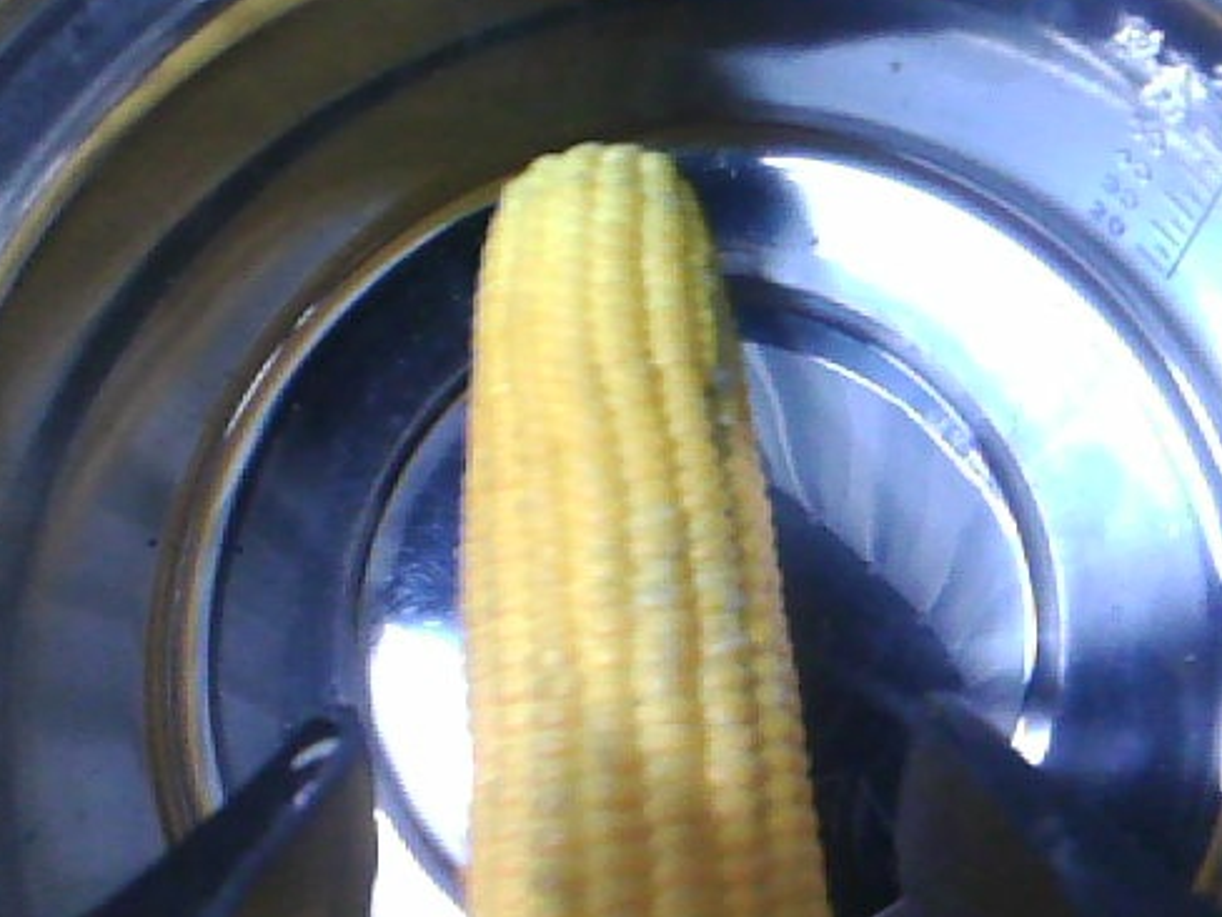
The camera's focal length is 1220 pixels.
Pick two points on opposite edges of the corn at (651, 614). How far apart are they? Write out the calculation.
True size ≈ 4.1 cm
Opposite edges: (467, 616), (782, 614)
Apparent size = √((782 − 467)² + (616 − 614)²) = 315 px
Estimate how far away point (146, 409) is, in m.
0.21
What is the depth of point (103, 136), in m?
0.18
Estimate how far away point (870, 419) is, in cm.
23.5
